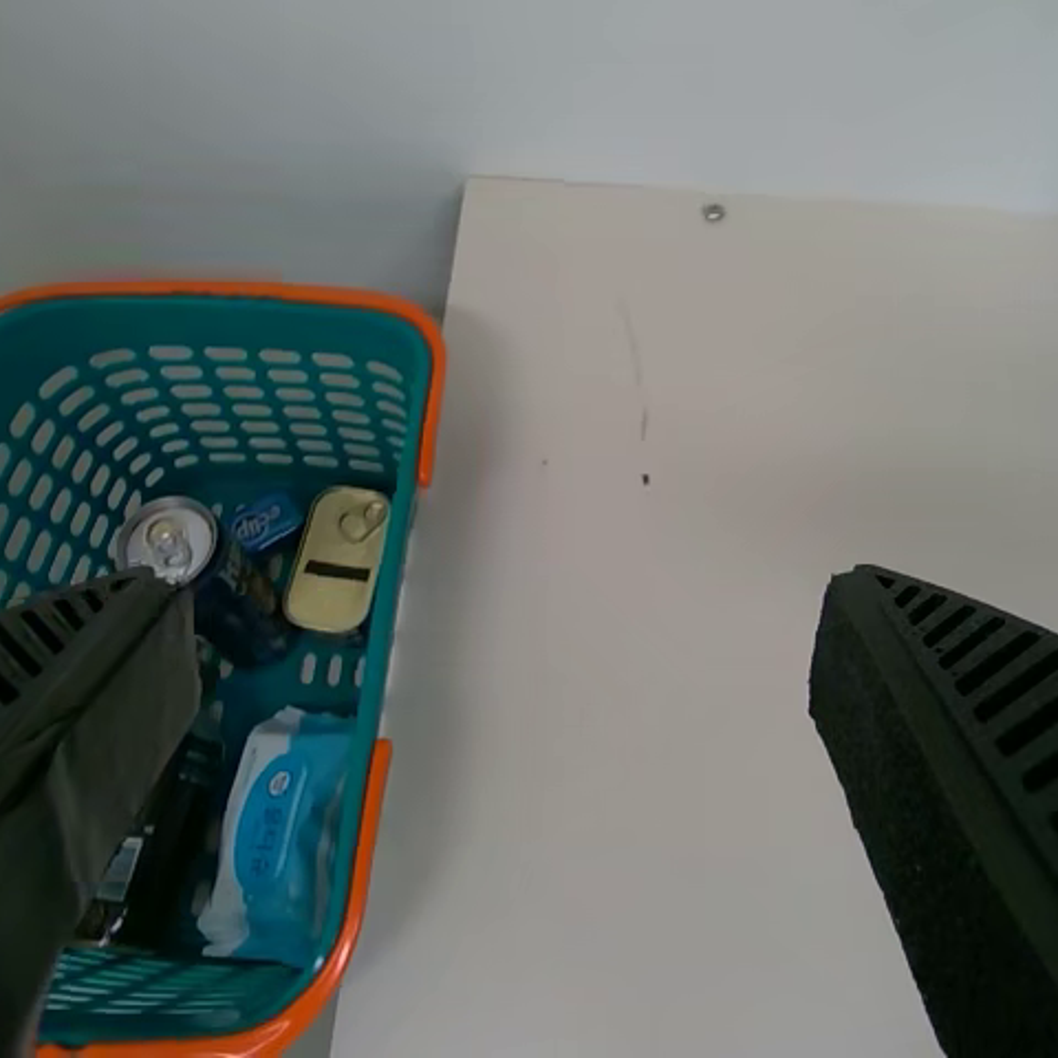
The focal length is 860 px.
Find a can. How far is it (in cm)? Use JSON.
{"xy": [239, 613], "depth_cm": 50.6}
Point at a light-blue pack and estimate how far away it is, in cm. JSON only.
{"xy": [281, 843], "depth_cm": 47.1}
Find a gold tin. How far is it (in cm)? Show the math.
Pixel: (340, 558)
Edge pixels: (322, 630), (349, 487)
Size in pixels = sqrt((349 - 322)**2 + (630 - 487)**2) = 146 px
Real size ~ 9.9 cm
Distance = focal length * real size / size in pixels = 860 * 9.9 / 146 = 58.3 cm
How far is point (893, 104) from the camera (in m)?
0.51
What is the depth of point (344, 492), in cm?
58.3
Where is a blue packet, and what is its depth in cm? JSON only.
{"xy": [267, 521], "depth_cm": 60.0}
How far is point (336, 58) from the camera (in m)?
0.50
